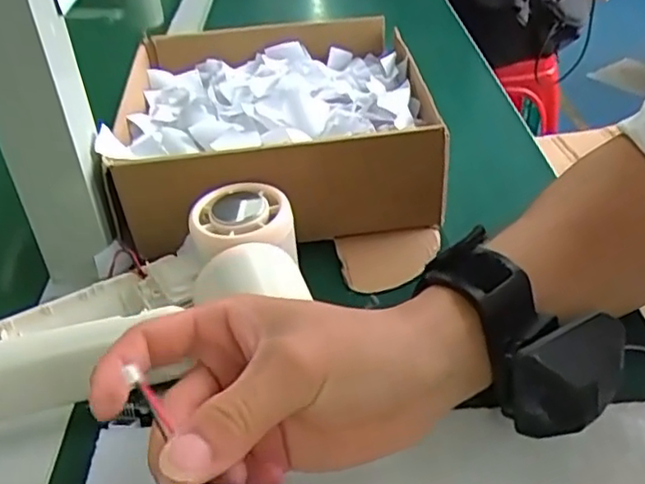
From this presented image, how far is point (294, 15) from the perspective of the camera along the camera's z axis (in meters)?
1.230

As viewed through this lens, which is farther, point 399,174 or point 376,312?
point 399,174

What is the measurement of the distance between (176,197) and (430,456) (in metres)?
0.209

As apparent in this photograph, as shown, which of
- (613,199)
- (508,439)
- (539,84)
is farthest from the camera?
(539,84)

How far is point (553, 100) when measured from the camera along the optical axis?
1.439 meters

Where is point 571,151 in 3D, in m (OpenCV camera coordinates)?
(0.511, -0.185, 1.340)

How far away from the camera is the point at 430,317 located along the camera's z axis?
0.260 meters

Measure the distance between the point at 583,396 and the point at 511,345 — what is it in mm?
36

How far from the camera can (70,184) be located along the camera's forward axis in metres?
0.365

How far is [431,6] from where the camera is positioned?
91.7cm

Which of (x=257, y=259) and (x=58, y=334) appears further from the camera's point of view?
(x=257, y=259)

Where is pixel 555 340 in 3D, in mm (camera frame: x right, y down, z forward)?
(93, 39, 259)

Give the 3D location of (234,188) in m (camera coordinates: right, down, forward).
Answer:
(-0.051, -0.031, 0.373)

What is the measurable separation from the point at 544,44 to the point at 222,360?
4.168 feet

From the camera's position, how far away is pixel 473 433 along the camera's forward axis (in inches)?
11.27

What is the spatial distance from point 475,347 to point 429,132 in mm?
152

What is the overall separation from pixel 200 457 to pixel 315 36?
41.9cm

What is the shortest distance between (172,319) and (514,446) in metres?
0.155

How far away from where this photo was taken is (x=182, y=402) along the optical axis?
233mm

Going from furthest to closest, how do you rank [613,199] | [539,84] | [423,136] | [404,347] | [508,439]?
1. [539,84]
2. [423,136]
3. [613,199]
4. [508,439]
5. [404,347]

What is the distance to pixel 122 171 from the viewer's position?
369 millimetres

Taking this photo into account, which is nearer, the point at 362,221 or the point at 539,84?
the point at 362,221

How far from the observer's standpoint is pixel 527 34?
1.277 m
